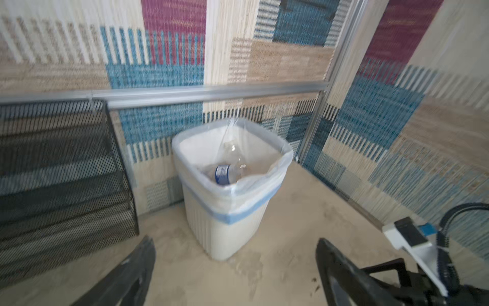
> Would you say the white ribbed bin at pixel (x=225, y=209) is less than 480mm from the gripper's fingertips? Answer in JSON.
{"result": true}
